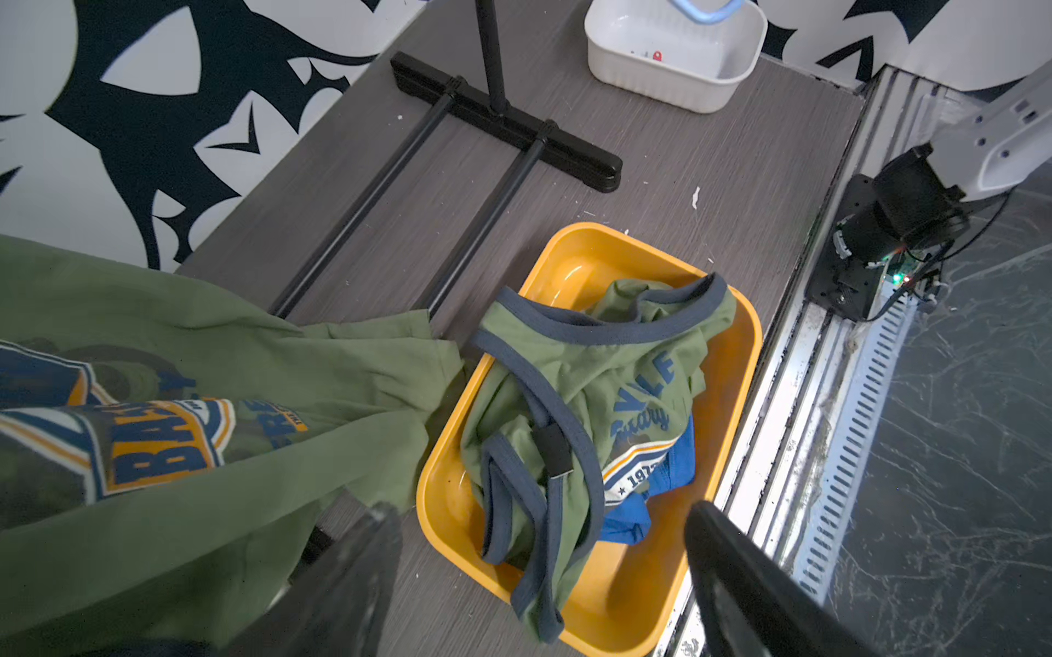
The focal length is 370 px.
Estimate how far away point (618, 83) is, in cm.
56.5
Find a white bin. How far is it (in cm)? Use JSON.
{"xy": [707, 56], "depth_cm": 59.4}
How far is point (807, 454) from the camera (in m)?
0.410
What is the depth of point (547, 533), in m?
0.306
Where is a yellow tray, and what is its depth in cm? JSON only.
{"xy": [619, 607], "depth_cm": 35.6}
